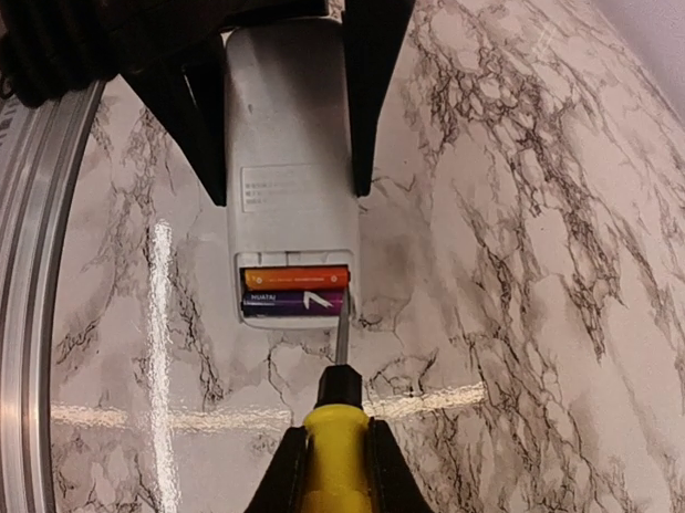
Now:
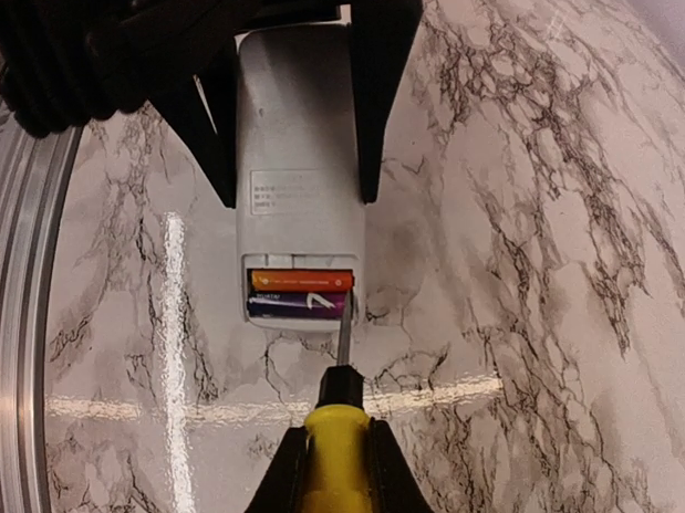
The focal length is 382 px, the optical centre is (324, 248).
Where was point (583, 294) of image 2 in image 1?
[562, 304]
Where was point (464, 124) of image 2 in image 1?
[452, 145]
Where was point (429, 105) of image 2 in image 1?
[421, 126]
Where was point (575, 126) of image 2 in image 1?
[557, 147]
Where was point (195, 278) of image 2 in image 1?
[201, 285]
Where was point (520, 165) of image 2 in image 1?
[504, 184]
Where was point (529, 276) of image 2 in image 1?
[511, 287]
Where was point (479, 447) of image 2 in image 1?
[466, 443]
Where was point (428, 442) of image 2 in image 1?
[419, 439]
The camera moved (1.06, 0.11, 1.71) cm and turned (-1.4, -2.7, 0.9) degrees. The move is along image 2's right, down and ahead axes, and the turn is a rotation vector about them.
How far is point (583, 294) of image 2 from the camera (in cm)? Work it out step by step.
Match in image 1: (562, 304)
Lens distortion: too large to triangulate
Depth ≈ 21.2 cm
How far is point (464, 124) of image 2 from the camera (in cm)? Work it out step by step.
Match in image 1: (452, 145)
Lens distortion: too large to triangulate
Depth ≈ 26.1 cm
